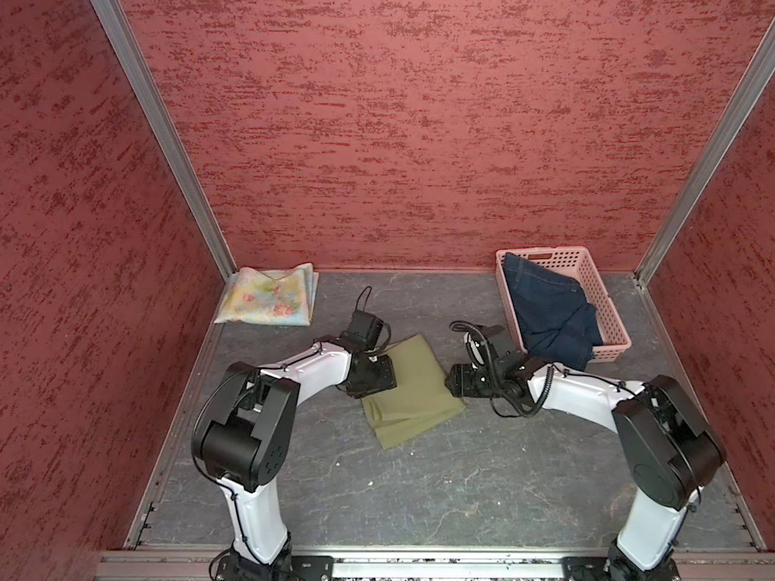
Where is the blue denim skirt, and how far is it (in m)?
(555, 310), 1.096 m
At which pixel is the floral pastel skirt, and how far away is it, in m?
(252, 295), 1.140 m
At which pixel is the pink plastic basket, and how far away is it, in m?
(615, 338), 1.042 m
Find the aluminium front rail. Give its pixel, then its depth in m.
(122, 578), 0.764 m
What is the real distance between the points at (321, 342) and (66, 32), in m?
0.645
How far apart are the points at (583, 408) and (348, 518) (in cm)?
49.1
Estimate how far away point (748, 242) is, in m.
0.898
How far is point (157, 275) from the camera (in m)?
0.935
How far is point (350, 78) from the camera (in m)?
0.857
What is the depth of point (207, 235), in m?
1.147
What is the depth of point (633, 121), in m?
0.936
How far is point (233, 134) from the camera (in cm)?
95.7
